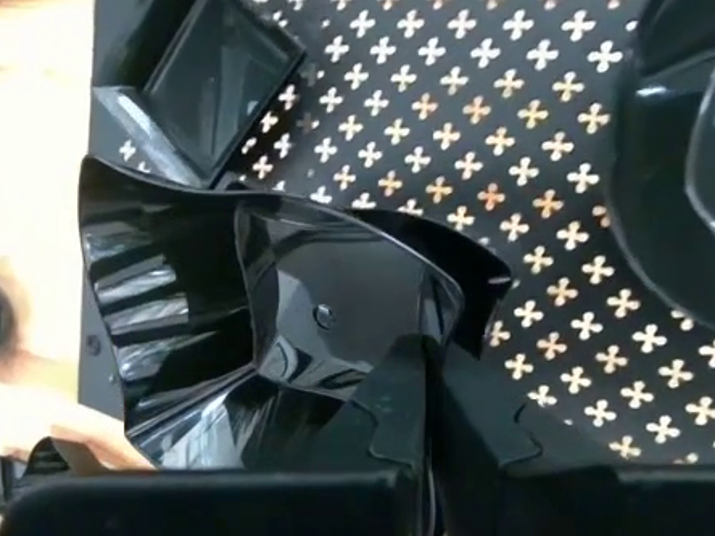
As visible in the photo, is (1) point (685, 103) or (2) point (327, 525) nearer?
(2) point (327, 525)

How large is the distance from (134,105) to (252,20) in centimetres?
5.4

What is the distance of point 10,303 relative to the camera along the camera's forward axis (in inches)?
19.66

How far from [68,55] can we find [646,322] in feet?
1.554

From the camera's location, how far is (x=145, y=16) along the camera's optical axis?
7.04 inches

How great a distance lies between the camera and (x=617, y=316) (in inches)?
5.44

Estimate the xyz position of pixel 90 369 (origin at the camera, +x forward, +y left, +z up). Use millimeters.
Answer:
(230, 115, -44)

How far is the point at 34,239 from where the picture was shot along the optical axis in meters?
0.475

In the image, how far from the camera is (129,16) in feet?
0.604

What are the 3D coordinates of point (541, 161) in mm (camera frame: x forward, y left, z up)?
(143, -51, 29)

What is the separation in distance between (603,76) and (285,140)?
99 millimetres

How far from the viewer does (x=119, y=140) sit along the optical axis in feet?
0.686

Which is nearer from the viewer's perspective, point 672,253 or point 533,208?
point 672,253

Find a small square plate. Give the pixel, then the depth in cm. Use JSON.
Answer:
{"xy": [216, 71], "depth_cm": 17.3}

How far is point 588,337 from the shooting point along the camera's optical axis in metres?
0.142

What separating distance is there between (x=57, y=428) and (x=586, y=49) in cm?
52.7

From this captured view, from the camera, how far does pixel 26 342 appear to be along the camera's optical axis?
19.48 inches

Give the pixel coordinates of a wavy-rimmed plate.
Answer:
(289, 329)
